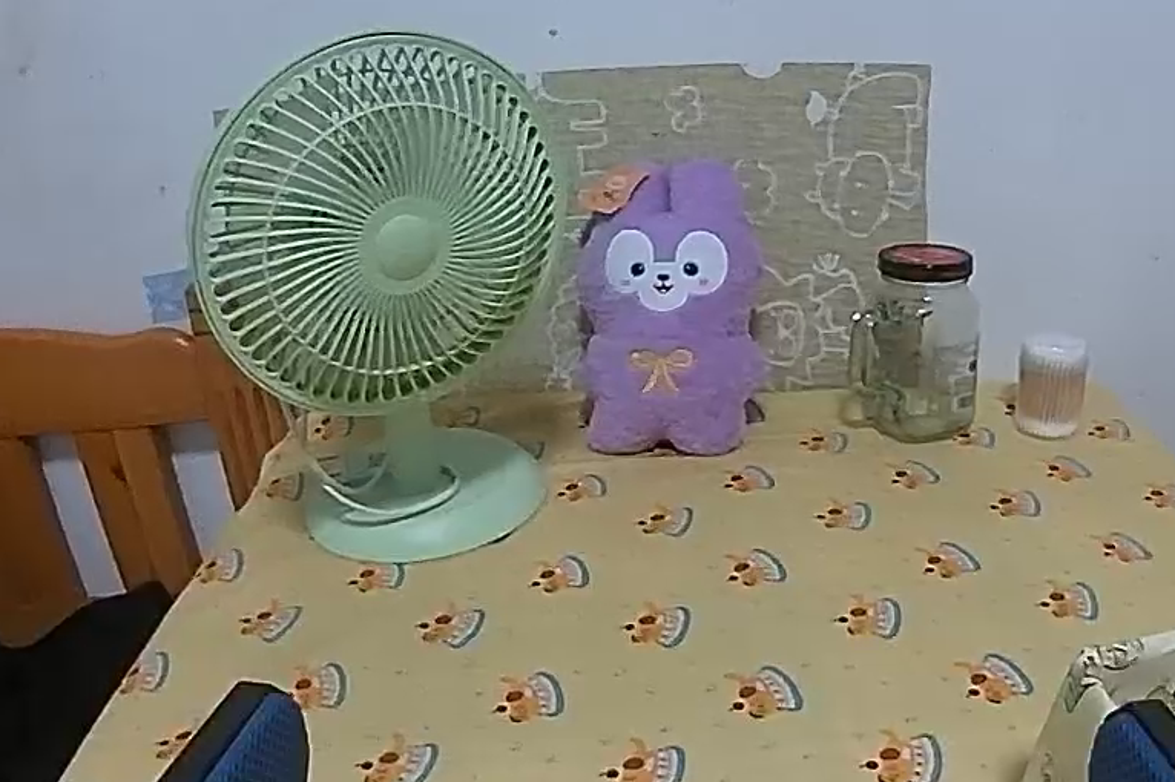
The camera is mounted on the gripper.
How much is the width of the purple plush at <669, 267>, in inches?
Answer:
5.0 inches.
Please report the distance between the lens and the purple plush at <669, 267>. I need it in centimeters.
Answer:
69.4 centimeters.
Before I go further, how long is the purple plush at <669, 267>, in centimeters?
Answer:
21.6 centimeters.
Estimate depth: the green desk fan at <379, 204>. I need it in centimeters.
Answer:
46.7 centimeters.
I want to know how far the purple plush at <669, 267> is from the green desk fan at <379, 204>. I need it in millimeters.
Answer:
270 millimeters.
